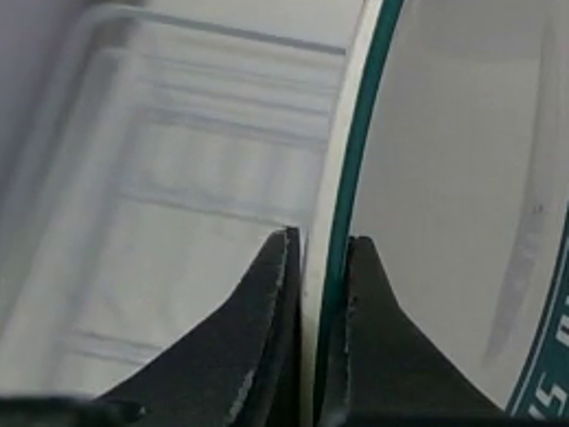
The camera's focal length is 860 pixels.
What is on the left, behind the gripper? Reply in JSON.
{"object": "clear plastic container"}

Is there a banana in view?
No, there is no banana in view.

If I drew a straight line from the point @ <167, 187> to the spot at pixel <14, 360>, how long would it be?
14.9 cm

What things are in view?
White plate with green rim, clear plastic container, black gripper fingers

